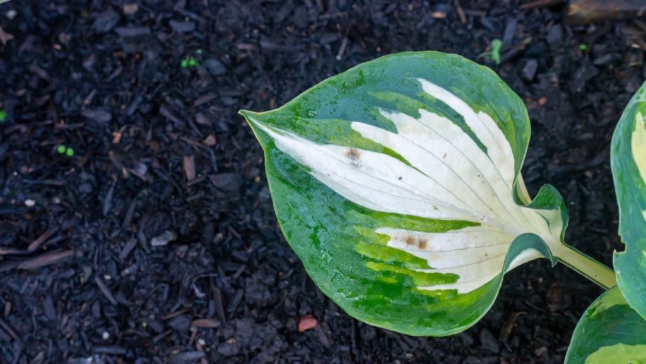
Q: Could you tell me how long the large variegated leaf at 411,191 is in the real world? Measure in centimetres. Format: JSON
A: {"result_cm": 17.2}
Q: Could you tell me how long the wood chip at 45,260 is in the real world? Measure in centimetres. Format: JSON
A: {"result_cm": 3.2}
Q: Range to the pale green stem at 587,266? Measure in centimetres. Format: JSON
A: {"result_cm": 36.5}
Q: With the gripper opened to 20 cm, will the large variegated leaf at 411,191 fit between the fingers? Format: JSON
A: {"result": true}
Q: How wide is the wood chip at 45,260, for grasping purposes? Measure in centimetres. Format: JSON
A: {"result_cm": 0.6}
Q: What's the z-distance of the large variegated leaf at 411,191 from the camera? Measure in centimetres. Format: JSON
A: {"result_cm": 34.6}
